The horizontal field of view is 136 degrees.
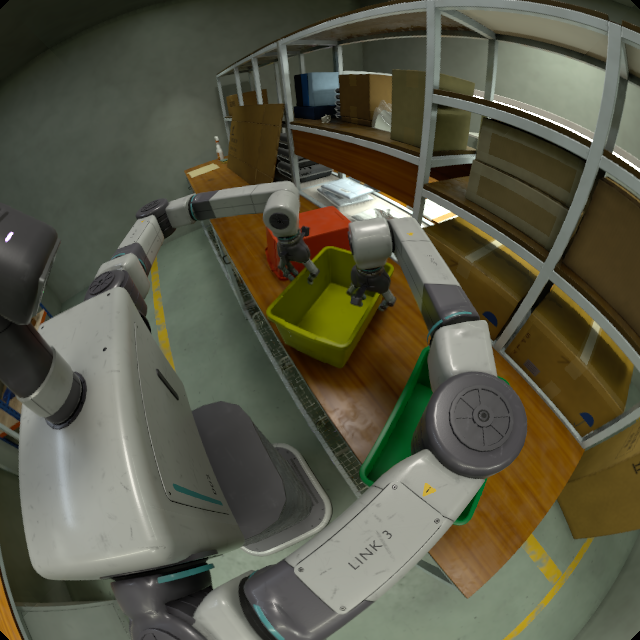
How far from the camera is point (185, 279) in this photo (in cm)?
239.1

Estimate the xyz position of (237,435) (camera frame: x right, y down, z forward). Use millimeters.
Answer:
(-178, 249, 525)

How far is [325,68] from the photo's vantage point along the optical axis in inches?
90.63

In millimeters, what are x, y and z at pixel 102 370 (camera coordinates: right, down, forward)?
(-221, 51, 207)

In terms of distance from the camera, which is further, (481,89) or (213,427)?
(481,89)

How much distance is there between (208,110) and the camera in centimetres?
211.3

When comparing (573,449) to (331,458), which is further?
(331,458)

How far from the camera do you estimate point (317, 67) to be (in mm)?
2257

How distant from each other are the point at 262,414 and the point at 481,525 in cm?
131.2

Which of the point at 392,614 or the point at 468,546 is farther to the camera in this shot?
the point at 392,614

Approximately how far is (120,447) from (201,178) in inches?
94.46

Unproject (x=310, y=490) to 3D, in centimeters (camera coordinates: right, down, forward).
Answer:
(-4.1, 73.8, 100.2)

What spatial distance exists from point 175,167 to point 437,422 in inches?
129.85

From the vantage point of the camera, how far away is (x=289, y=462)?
3.582 ft

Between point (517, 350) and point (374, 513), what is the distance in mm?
736

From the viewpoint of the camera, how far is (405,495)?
0.547 feet

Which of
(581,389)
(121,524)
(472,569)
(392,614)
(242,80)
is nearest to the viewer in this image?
(121,524)

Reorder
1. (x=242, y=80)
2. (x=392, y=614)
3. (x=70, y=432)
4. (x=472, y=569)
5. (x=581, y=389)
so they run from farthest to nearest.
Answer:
(x=242, y=80) → (x=392, y=614) → (x=581, y=389) → (x=472, y=569) → (x=70, y=432)

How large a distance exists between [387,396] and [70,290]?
3.868 metres

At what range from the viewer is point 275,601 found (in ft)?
0.380

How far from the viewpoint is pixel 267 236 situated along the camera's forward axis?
101.2 cm

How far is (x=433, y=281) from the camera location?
33.3 cm

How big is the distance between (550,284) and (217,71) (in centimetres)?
334.0
